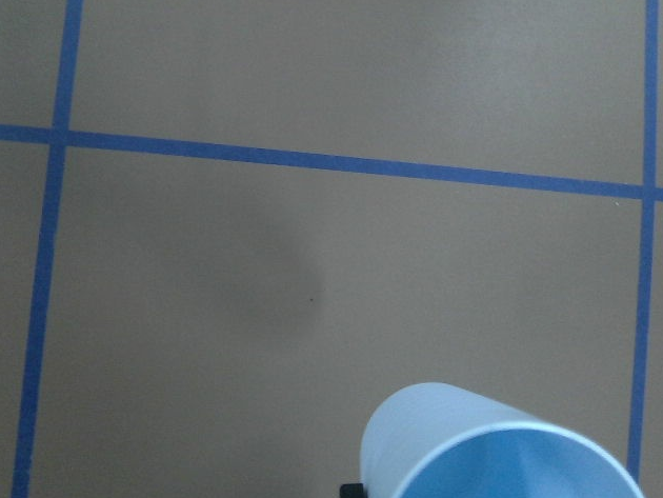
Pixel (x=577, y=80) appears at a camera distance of 34.5 centimeters.
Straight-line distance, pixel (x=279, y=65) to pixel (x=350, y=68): 4.8 centimeters.
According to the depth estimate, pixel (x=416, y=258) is 32.9 centimeters from the camera.
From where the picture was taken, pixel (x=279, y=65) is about 32.4 centimeters away.
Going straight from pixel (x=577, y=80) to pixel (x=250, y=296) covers 27.3 centimeters.
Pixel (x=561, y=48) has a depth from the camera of 34.4 centimeters.
